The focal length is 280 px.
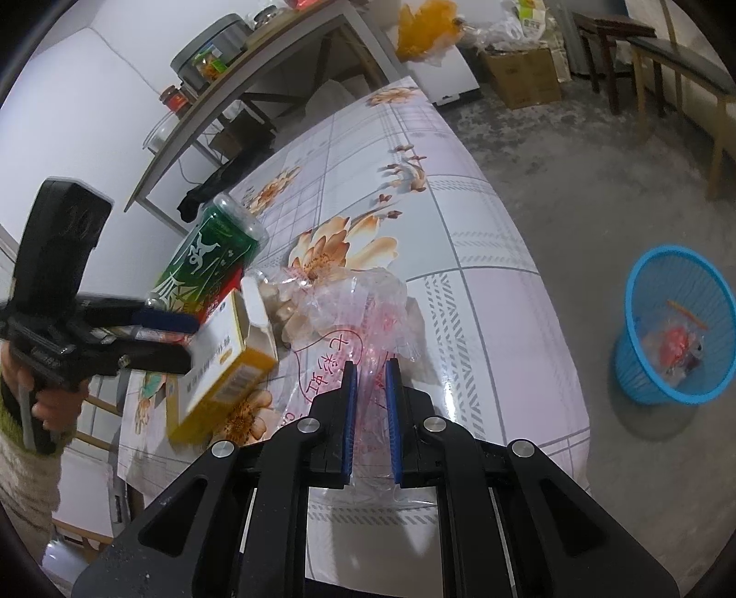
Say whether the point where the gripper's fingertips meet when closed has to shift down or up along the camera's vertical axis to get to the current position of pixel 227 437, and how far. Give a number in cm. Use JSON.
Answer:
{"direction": "down", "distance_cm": 5.9}

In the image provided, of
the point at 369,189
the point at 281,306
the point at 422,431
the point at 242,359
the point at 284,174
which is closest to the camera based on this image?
the point at 422,431

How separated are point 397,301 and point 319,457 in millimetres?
92

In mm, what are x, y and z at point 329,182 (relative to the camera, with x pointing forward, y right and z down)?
(269, -47, -121)

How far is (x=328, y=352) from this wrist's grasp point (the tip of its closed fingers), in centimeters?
3.4

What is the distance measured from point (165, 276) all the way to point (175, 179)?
1.49m

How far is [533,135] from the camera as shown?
0.82m

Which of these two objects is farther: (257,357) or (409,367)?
(257,357)

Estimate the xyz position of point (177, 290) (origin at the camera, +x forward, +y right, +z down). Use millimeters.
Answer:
(245, -208, -11)

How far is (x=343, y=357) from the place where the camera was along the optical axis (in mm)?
140

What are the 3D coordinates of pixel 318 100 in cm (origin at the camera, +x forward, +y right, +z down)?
(103.9, -26.3, -92.0)

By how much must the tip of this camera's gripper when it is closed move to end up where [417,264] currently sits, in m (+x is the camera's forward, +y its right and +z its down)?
(0.026, 0.022, -0.057)

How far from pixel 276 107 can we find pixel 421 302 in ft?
6.46

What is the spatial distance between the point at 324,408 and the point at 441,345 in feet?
0.20

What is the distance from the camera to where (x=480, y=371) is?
113mm

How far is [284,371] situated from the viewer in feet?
0.54

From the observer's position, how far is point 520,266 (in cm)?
14.9

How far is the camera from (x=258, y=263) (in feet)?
0.85

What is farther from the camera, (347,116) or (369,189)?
(347,116)

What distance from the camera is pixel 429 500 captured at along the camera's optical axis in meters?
0.09

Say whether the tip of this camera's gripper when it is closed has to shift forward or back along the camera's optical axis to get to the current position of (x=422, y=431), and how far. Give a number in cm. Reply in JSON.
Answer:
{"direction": "back", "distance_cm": 5.5}

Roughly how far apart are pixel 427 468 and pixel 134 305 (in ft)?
0.74

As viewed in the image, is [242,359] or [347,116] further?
[347,116]

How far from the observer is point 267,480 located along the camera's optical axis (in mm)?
53

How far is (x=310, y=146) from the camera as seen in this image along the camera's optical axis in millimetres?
386

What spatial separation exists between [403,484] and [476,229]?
0.14 m

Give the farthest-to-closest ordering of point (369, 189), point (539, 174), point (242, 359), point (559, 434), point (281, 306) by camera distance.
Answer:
point (539, 174), point (369, 189), point (281, 306), point (242, 359), point (559, 434)
